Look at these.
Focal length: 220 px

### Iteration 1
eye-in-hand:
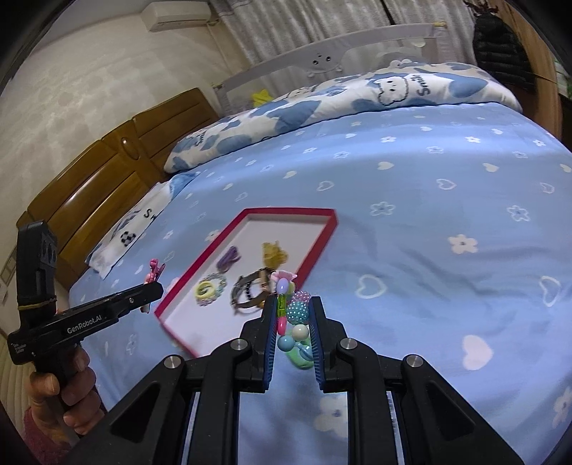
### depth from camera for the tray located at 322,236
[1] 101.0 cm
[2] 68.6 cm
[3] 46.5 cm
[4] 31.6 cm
4

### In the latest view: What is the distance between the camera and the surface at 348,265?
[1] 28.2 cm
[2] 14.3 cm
1


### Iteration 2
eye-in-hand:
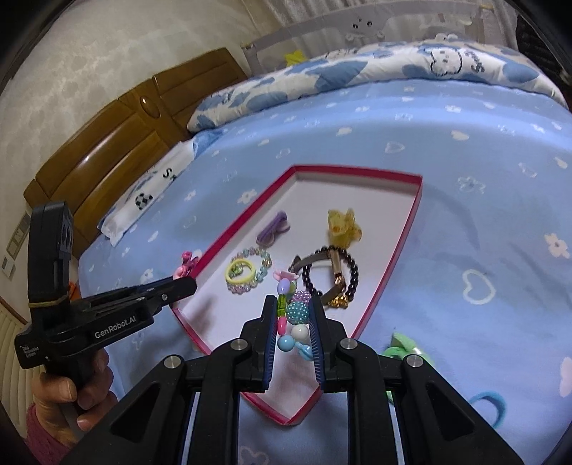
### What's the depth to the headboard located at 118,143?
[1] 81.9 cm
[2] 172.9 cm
1

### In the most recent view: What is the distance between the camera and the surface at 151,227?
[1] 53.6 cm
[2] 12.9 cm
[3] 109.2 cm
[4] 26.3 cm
1

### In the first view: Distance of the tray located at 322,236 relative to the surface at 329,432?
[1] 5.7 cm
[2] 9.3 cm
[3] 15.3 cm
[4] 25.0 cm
4


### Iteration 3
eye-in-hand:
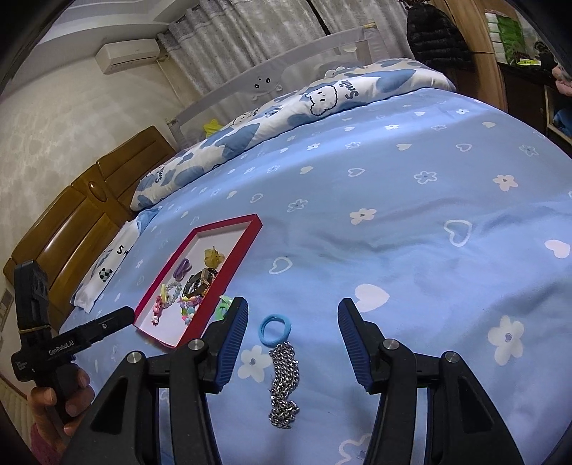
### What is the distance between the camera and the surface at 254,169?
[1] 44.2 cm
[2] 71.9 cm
2

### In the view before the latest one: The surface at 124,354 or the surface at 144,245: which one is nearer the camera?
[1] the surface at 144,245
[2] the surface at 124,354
2

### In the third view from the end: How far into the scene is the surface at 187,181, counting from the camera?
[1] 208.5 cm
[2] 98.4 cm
2

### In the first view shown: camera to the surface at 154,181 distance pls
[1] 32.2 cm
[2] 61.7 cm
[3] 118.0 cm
3

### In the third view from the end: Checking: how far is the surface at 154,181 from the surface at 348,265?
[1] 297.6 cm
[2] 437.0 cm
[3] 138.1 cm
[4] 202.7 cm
3

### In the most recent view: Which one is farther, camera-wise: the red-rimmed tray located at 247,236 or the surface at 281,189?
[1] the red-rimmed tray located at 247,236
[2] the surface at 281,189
2

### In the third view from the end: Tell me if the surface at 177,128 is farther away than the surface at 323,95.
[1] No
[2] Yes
2

